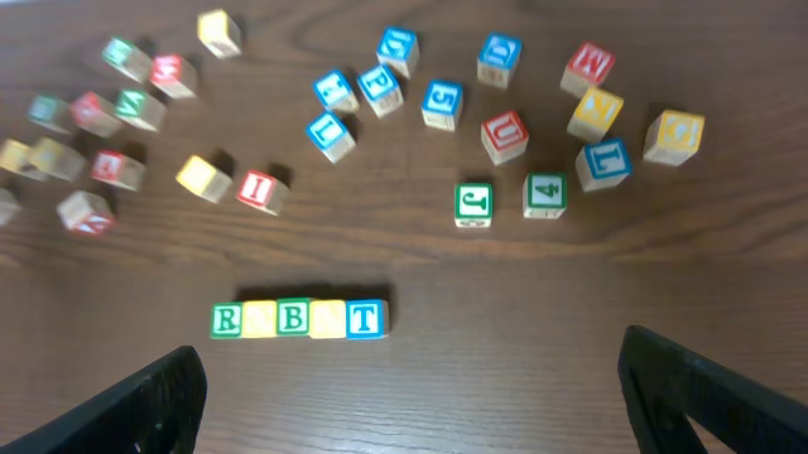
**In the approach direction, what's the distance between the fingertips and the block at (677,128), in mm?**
That'd be 253 mm.

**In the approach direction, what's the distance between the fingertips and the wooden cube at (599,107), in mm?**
That'd be 274 mm.

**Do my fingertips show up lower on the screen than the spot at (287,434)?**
No.

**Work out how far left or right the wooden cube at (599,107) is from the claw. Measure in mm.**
It's 162 mm right.

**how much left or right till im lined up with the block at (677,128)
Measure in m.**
Roughly 0.217 m right for the block at (677,128).

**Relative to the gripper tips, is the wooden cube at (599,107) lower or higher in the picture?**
In the picture, the wooden cube at (599,107) appears higher than the gripper tips.

